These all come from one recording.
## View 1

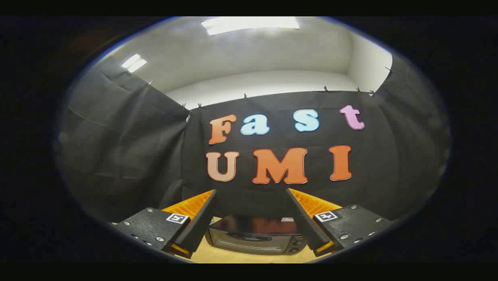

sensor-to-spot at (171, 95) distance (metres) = 2.26
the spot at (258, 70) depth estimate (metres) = 2.04
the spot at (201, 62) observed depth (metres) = 1.74
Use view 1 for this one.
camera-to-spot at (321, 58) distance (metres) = 1.65
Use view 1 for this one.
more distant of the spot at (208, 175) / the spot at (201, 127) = spot at (201, 127)
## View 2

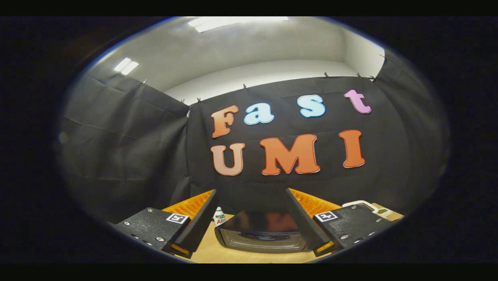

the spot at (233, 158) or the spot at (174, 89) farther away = spot at (174, 89)
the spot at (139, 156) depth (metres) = 0.62
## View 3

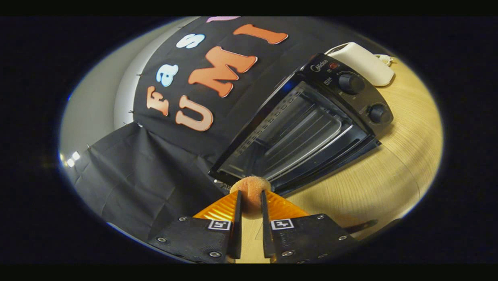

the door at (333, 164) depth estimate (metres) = 0.19
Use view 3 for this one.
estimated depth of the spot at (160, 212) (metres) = 0.52
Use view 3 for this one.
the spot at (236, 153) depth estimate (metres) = 0.23
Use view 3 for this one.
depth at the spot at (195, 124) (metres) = 0.88
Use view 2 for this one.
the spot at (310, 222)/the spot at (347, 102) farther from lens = spot at (347, 102)
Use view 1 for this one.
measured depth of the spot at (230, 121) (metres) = 1.05
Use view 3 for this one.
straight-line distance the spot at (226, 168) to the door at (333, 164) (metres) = 0.21
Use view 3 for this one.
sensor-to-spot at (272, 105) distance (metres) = 0.17
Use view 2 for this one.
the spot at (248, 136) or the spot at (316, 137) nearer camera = spot at (316, 137)
